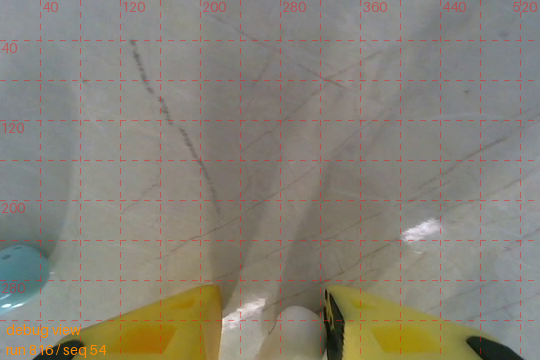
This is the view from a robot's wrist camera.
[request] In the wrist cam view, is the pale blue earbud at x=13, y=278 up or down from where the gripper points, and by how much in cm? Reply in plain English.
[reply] Around 1.3 centimeters up, I think.
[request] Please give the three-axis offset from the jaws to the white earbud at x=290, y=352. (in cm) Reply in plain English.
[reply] Move 0.5 centimeters to the right, 0.5 centimeters down and 1.1 centimeters back.
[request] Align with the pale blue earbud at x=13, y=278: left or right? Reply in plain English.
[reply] Left.
